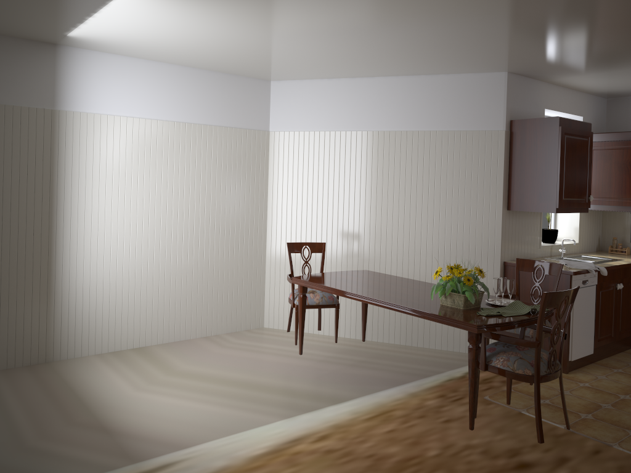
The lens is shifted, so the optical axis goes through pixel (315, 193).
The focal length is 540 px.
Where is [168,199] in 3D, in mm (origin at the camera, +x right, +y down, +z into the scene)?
(-1286, 61, 4767)

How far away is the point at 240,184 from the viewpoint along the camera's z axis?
5.21 metres

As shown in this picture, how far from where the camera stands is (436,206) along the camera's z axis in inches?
191

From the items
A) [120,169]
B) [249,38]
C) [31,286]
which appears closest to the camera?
[249,38]

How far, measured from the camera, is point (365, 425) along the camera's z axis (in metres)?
3.26

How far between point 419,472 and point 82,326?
290cm

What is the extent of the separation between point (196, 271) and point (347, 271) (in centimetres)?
151

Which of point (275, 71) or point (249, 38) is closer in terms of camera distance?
point (249, 38)

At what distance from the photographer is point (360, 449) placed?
2.96 metres

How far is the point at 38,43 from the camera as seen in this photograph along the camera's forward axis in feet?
13.5

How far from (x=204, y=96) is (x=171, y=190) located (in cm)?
91

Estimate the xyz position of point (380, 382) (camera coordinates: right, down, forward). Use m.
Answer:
(0.48, 1.39, 3.98)

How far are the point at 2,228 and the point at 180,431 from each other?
2.07m

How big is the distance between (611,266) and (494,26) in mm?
2502

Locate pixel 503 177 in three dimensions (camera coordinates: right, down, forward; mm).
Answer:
(1609, -131, 4670)

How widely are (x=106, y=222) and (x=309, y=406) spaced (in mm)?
2221

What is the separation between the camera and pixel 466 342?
4.78 m

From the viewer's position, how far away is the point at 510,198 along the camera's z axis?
15.4 ft

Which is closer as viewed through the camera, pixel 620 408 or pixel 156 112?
pixel 620 408

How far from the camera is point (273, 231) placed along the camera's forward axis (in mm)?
5385

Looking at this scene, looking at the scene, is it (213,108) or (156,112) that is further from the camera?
(213,108)

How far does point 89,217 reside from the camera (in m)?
4.36

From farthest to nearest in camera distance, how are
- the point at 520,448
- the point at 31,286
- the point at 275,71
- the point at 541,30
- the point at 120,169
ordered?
the point at 275,71 > the point at 120,169 > the point at 31,286 > the point at 541,30 > the point at 520,448
